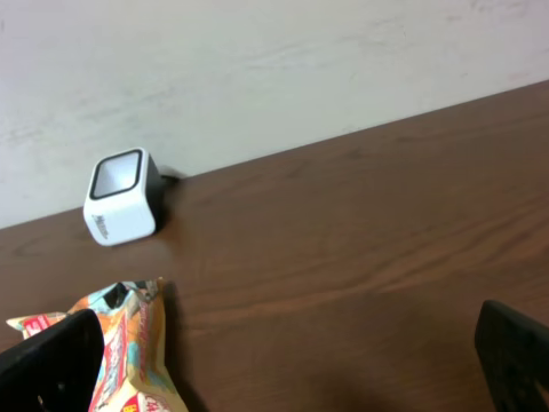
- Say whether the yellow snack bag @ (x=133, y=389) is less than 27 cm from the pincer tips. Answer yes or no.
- Yes.
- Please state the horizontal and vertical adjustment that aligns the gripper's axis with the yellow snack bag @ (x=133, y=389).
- Left: 9.1 cm and down: 12.5 cm.
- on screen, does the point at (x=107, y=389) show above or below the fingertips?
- Below.
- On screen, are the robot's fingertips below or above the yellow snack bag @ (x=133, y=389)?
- Above.
